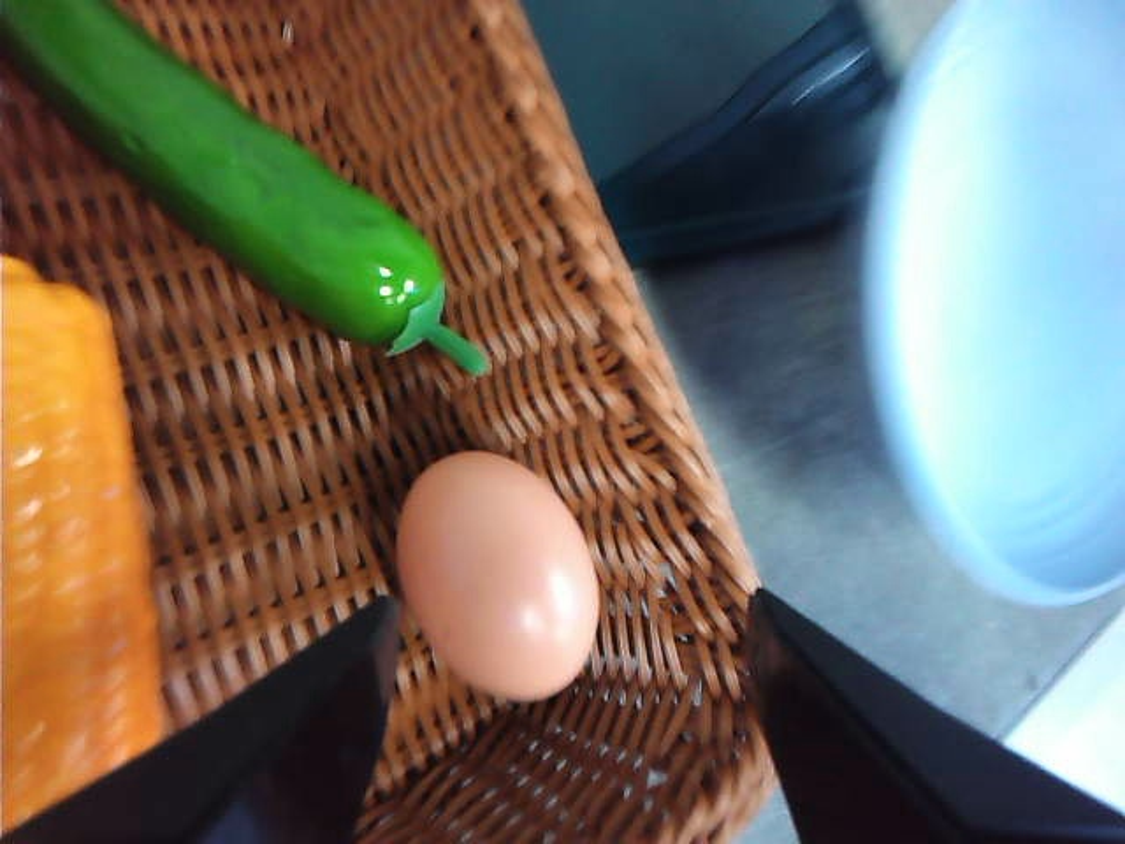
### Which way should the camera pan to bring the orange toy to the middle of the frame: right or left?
left

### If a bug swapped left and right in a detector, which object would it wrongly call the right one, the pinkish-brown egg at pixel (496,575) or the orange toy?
the orange toy

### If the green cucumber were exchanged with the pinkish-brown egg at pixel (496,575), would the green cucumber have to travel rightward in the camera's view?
yes

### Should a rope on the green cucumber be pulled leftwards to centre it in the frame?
no

